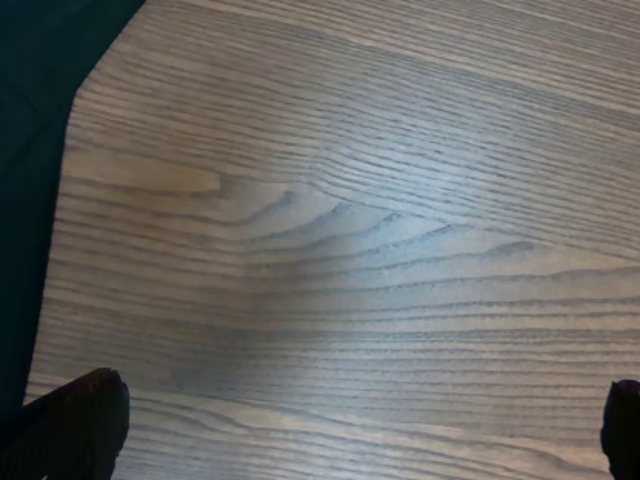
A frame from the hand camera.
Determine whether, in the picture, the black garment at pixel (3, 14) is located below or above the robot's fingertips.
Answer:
Above
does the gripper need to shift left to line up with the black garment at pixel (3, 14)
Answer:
Yes
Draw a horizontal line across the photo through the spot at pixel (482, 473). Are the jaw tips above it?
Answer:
Yes
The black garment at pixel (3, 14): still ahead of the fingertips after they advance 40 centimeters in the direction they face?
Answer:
No
